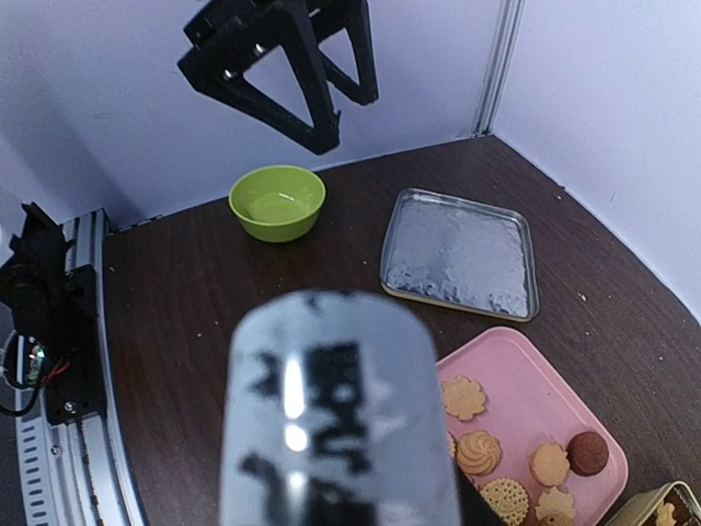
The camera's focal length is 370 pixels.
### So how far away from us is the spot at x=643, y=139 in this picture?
43.0cm

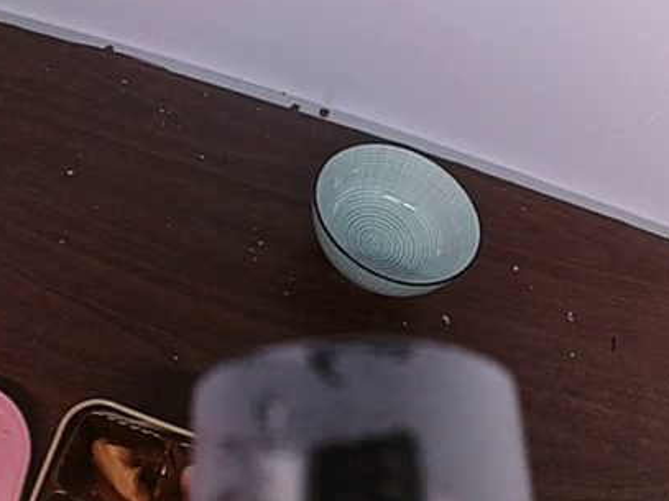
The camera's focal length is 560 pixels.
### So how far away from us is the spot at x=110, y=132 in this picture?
39.0cm

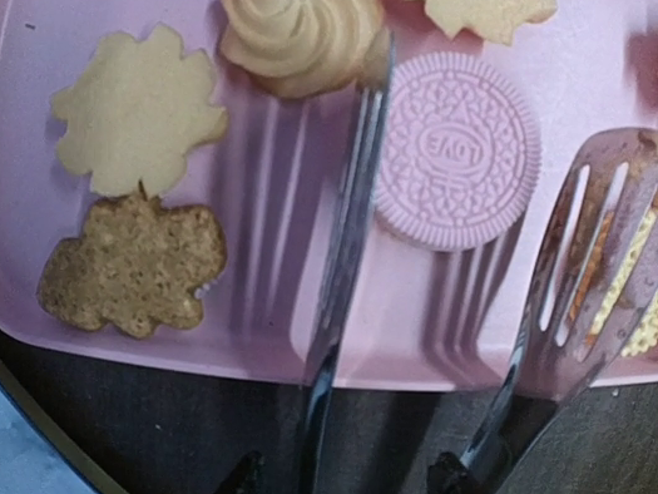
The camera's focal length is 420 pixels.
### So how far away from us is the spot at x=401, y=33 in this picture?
9.7cm

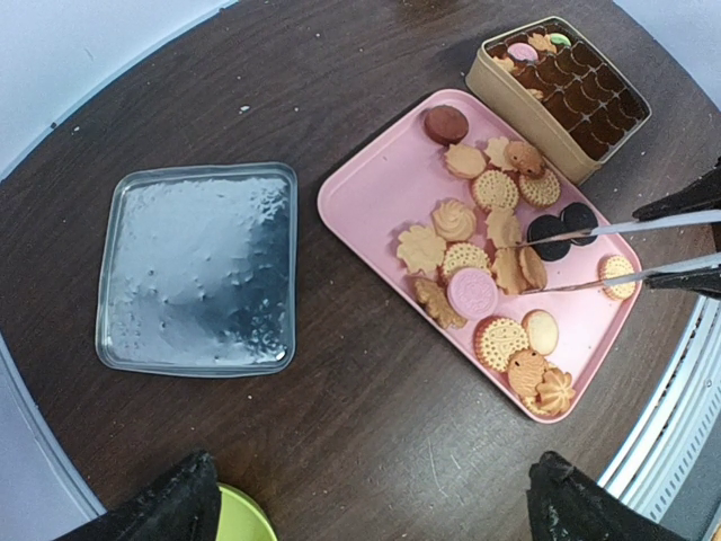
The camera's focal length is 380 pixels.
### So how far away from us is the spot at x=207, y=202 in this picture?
32.0cm

